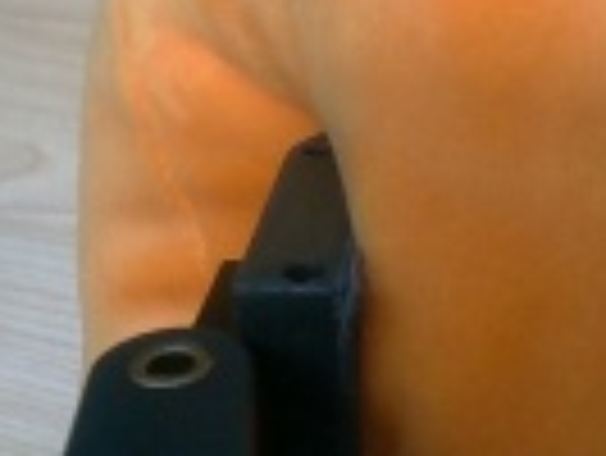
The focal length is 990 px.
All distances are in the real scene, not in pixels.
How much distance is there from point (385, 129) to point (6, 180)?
0.21m

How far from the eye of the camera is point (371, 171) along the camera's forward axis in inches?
3.13

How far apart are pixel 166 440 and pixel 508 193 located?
0.100 ft

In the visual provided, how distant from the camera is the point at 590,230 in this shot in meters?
0.07

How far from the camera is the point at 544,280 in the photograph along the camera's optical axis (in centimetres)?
7.6

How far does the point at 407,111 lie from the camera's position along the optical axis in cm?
7.7

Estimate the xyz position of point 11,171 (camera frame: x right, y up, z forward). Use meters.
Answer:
(-0.076, 0.016, 0.273)

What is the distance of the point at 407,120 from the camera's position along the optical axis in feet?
0.25

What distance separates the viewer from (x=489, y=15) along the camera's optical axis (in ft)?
0.24

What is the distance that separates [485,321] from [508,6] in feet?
0.08

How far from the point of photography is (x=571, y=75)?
0.239 feet

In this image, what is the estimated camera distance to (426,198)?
77 millimetres

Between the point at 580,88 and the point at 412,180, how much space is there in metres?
0.01

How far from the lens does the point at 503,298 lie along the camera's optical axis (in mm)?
77

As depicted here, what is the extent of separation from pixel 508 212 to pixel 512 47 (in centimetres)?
1.3

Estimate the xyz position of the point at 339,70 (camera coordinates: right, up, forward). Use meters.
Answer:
(0.003, 0.013, 0.080)

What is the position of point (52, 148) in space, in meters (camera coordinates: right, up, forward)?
(-0.066, 0.022, 0.276)

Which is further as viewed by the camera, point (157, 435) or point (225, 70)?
point (225, 70)
